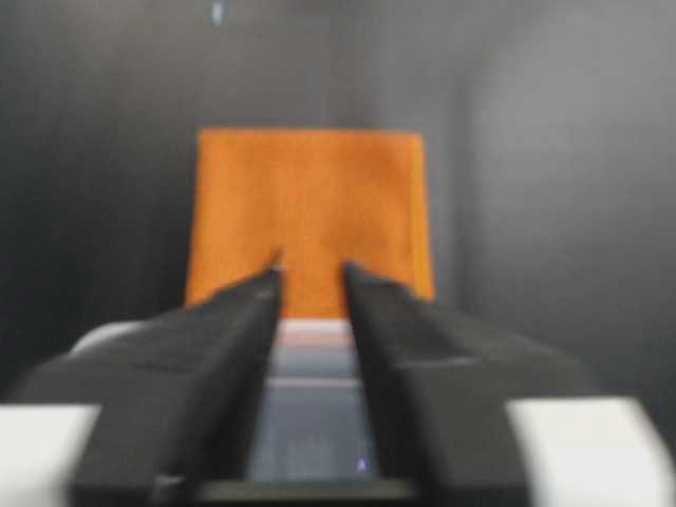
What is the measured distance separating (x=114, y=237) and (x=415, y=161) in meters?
0.21

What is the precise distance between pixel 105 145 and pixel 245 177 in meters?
0.11

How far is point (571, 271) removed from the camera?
0.44 meters

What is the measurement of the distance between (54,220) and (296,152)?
169 mm

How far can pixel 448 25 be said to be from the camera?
51.2 cm

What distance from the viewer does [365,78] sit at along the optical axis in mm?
492

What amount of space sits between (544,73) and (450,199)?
128 millimetres

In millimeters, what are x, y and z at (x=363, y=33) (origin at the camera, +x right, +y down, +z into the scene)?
(29, -163, 508)

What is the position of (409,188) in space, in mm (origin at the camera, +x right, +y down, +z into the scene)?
(56, -41, 450)

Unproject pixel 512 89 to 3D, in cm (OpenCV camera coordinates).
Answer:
(13.6, -11.7, 48.9)

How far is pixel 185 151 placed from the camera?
467 millimetres

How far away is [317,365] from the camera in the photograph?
1.436ft

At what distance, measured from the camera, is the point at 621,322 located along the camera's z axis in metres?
0.43

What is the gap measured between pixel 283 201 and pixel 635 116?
0.26 meters

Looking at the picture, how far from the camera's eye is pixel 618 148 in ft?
1.54

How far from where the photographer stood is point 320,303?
1.371 feet

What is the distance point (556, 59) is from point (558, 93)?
0.03m

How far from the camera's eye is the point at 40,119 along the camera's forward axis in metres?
0.48
